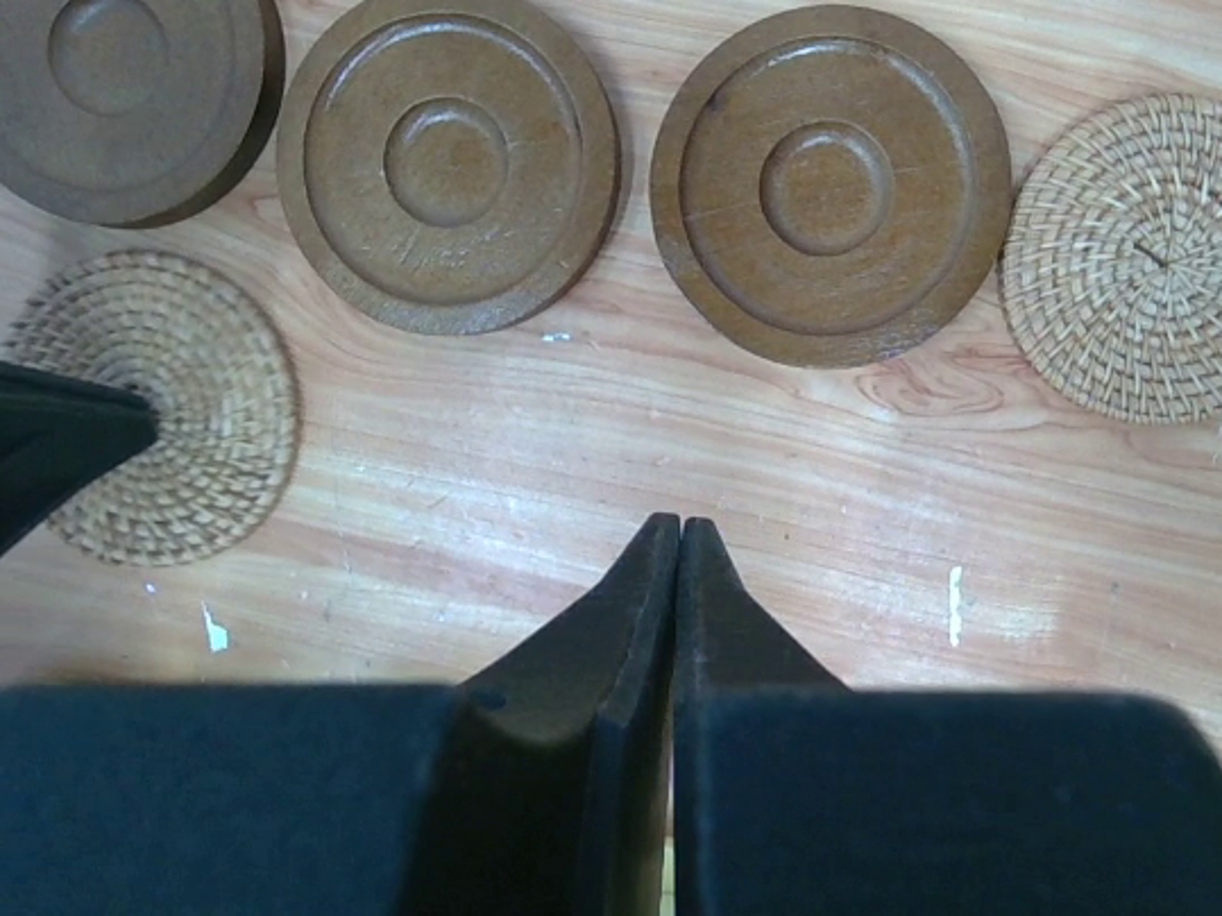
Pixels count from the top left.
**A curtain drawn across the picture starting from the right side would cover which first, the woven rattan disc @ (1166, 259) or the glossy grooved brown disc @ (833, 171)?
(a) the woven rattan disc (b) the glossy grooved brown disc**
a

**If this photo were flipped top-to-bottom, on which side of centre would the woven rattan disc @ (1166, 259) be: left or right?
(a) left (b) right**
b

